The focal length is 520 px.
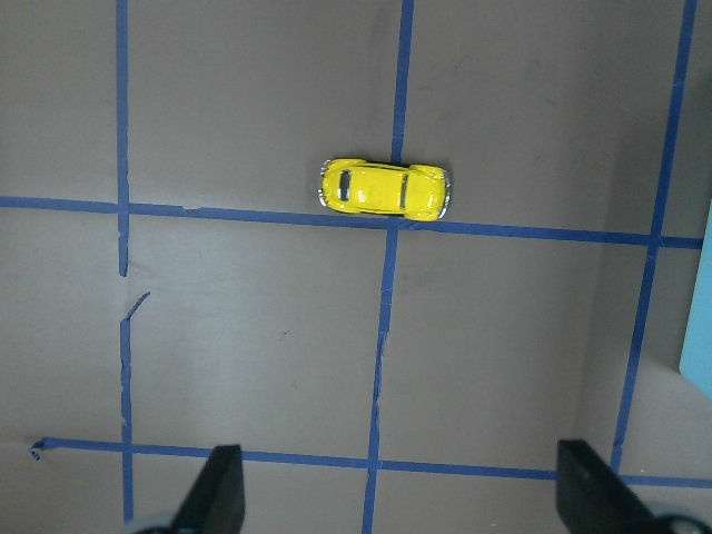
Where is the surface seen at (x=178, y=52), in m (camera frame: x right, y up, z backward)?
(-0.155, 0.185, -0.446)

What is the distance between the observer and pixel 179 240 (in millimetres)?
477

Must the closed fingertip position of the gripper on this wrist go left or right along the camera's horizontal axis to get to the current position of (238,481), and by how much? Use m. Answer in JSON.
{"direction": "left", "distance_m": 0.044}

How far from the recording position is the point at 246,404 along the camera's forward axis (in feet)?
1.66

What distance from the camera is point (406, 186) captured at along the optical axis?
0.44 m

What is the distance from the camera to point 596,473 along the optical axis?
12.4 centimetres

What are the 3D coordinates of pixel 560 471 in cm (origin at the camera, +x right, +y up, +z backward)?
(5.6, -5.6, -14.3)

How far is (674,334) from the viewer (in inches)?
19.09

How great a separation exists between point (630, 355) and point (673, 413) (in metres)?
0.08

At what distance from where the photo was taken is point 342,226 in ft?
1.55

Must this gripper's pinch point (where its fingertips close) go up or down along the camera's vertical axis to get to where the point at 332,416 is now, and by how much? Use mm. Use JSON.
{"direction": "down", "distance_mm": 89}

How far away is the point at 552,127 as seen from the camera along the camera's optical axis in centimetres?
45.2

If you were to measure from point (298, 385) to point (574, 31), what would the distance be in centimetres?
40.1

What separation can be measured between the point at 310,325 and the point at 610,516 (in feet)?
1.28

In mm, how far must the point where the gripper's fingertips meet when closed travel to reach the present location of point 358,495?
401

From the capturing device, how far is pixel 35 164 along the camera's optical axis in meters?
0.47

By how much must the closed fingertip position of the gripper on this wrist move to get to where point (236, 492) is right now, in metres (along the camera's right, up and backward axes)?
(-0.044, -0.003, 0.022)

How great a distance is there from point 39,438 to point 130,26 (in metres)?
0.41

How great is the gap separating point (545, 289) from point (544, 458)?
0.17 metres

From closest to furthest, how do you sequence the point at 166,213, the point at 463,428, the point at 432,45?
the point at 432,45, the point at 166,213, the point at 463,428

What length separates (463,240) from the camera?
18.61 inches

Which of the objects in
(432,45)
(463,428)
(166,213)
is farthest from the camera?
(463,428)

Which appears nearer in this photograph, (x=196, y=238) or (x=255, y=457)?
(x=196, y=238)

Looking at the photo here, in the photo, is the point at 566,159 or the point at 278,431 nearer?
the point at 566,159

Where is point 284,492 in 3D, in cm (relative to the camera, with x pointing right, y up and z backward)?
(-7.5, -22.8, -52.3)

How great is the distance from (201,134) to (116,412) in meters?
0.28

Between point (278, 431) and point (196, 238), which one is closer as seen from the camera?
point (196, 238)
